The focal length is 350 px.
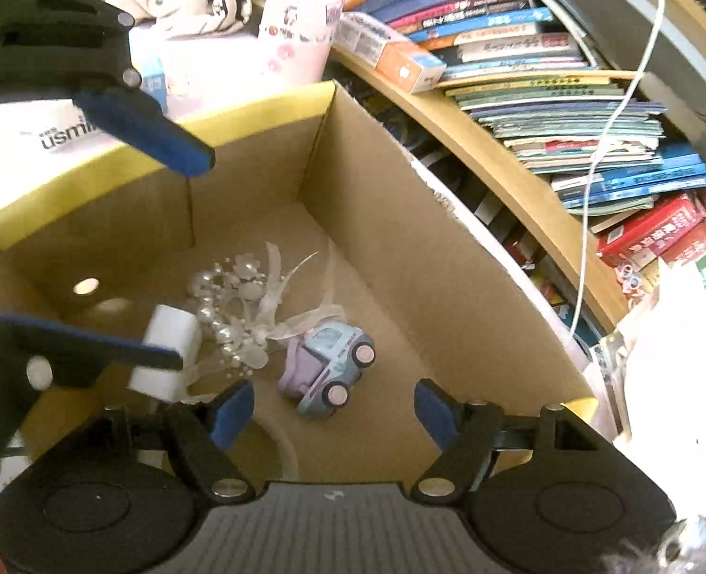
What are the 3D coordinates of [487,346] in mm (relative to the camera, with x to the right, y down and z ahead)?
(79, 34, 195)

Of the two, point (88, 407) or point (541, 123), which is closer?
point (88, 407)

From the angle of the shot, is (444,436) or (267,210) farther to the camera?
(267,210)

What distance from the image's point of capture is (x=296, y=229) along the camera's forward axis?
27.6cm

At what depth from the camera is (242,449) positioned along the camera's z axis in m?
0.194

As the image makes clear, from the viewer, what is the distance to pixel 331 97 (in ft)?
0.646

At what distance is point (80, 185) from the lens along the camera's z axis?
0.125 m

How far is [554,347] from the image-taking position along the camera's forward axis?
0.159m

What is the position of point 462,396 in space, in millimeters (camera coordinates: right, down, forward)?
(79, 77, 235)

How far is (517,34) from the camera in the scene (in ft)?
0.906

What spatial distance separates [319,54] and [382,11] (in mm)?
133

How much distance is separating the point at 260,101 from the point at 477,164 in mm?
254

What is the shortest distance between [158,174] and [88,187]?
4.0 centimetres

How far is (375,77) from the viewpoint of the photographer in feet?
1.185

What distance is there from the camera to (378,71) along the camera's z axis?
0.364m

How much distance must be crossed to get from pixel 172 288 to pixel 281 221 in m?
0.101

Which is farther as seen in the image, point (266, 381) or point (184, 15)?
point (184, 15)

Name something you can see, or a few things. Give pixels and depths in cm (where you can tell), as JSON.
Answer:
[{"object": "white block", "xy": [173, 328], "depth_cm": 17.3}, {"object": "open cardboard box", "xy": [391, 233], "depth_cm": 21.7}, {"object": "curved wooden bookshelf", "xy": [508, 176], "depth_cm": 34.9}, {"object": "white cable", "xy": [594, 167]}]
